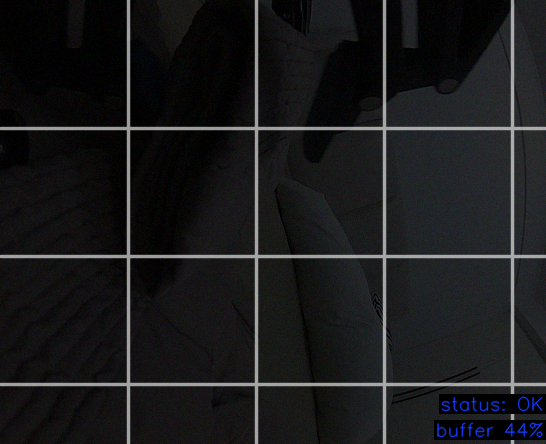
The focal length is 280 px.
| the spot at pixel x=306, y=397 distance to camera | 55 cm |
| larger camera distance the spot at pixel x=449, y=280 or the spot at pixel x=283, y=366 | the spot at pixel x=449, y=280 |
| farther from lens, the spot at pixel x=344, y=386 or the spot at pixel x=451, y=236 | the spot at pixel x=451, y=236 |
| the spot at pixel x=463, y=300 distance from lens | 177 cm |
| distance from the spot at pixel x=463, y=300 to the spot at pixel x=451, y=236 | 60 cm |
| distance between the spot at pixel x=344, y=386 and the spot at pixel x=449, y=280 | 155 cm |
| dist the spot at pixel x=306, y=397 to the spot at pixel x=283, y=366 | 22 cm |
